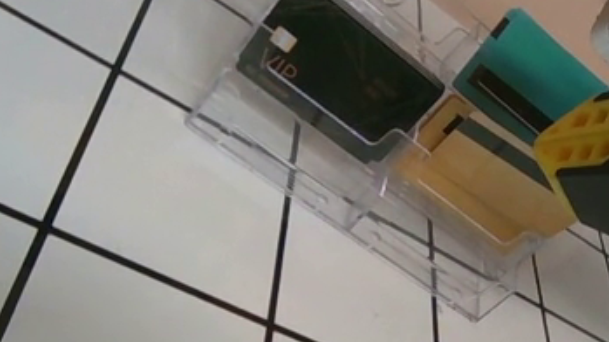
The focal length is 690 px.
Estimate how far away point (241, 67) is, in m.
0.339
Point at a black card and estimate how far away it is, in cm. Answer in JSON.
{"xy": [353, 81], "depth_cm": 34.6}
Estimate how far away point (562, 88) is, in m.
0.394
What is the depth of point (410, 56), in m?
0.344
